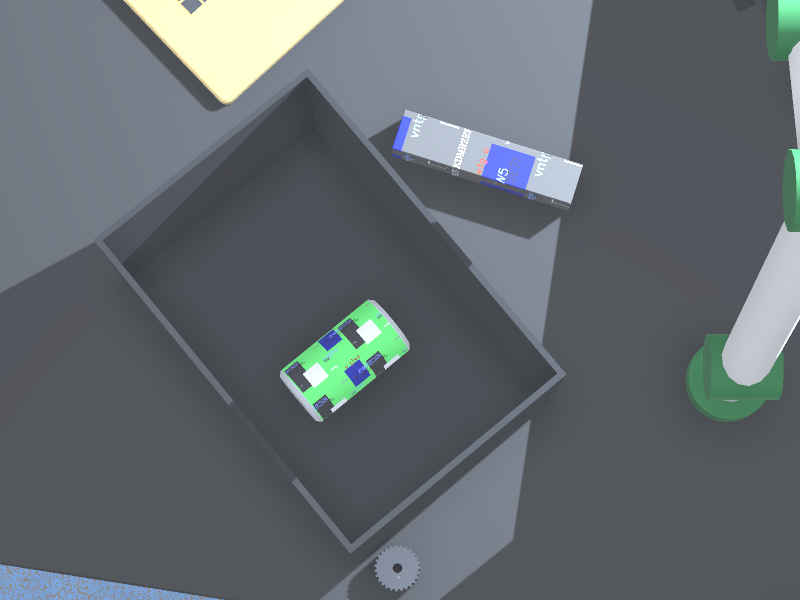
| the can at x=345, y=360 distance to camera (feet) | 8 |
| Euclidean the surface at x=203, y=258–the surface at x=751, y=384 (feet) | 2 |
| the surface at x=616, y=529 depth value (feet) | 8 |
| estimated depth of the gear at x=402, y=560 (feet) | 8 |
